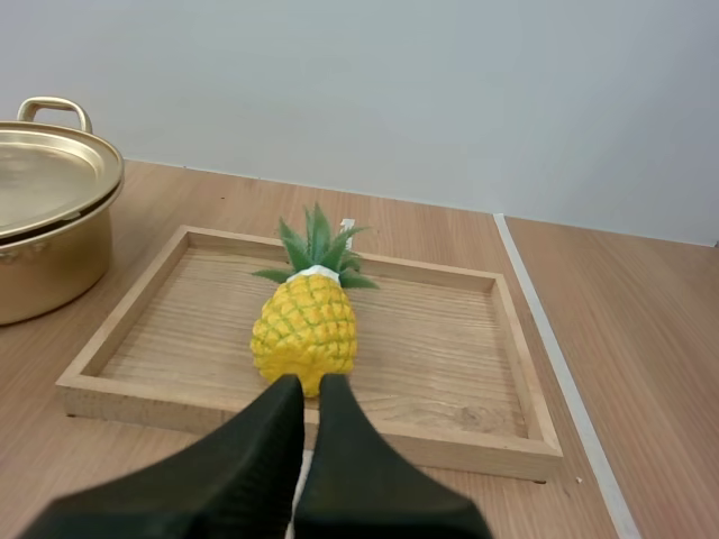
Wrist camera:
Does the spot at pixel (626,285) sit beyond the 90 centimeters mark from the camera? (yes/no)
No.
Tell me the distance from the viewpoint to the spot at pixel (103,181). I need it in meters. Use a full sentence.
Seen from the camera, the spot at pixel (103,181) lies at a depth of 0.283 meters.
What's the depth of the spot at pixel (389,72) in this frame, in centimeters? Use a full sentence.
The distance from the camera to the spot at pixel (389,72) is 40.9 centimeters.
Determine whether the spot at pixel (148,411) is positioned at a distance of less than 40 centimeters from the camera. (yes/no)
Yes.
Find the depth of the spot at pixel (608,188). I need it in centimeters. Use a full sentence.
From the viewpoint of this photo, the spot at pixel (608,188) is 46.4 centimeters away.
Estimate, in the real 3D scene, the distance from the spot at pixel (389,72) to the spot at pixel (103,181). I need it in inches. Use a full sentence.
Taking depth into account, the spot at pixel (389,72) and the spot at pixel (103,181) are 10.5 inches apart.
